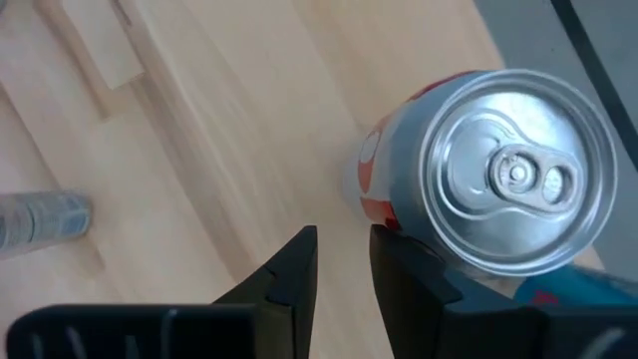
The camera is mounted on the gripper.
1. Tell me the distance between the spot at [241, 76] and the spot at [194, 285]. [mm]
They're about 243mm apart.
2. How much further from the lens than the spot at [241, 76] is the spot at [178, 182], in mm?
By about 141mm.
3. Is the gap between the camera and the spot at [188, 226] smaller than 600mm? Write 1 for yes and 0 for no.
1
